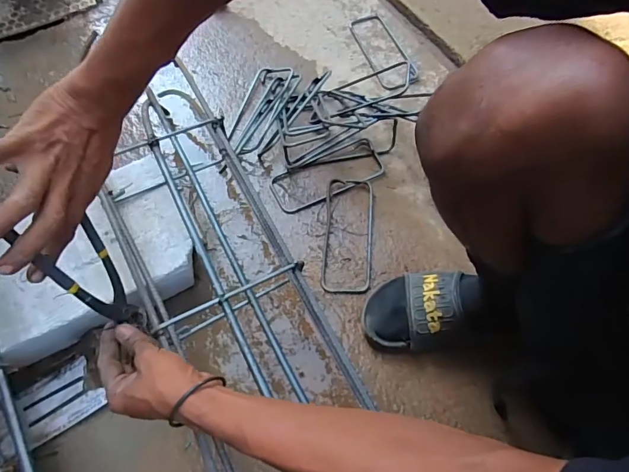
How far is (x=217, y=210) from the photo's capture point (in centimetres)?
67.9

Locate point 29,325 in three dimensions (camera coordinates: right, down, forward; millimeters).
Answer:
(-358, 113, 515)

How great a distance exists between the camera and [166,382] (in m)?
0.365

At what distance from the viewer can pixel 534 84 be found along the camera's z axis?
21.7 cm

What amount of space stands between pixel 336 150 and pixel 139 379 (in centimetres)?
47.8

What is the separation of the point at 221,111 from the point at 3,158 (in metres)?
0.474

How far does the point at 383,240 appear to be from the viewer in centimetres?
65.0

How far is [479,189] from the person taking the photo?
0.269m

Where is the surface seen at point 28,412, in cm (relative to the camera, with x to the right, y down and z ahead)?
(-37.8, 23.3, 54.2)

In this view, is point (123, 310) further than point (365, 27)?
No

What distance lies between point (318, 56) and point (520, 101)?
65.1 centimetres

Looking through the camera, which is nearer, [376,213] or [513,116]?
[513,116]

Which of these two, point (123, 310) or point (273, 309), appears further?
point (273, 309)

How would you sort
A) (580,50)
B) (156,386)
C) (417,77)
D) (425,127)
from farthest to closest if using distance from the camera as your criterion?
1. (417,77)
2. (156,386)
3. (425,127)
4. (580,50)

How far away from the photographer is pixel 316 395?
0.551 m

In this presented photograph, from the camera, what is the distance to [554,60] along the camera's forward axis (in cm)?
21.7

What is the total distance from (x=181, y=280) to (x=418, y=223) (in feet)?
1.230

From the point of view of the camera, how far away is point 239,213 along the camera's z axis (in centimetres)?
67.3

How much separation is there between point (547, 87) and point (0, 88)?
922 mm

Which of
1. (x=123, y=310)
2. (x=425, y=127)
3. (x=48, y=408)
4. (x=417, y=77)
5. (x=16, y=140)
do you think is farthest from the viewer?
(x=417, y=77)

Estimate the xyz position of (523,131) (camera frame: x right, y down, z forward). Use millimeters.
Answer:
(113, -56, 222)

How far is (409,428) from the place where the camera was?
309 mm

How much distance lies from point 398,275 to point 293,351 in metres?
0.194
